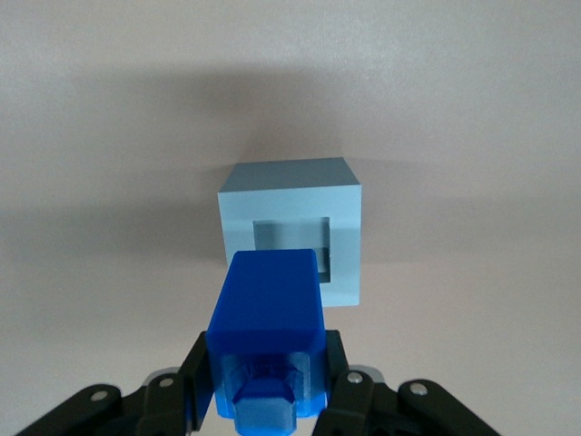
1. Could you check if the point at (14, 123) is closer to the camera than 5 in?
Nope
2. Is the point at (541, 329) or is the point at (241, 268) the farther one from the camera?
The point at (541, 329)
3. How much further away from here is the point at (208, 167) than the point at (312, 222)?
Approx. 2.3 in
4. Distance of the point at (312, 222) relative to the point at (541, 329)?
Approx. 11.9 in
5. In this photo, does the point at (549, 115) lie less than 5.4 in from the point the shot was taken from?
Nope
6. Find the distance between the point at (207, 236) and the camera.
Approx. 12.5 in
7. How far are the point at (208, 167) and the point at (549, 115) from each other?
Approx. 11.2 in
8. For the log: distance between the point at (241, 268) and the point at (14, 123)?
Approx. 9.6 in
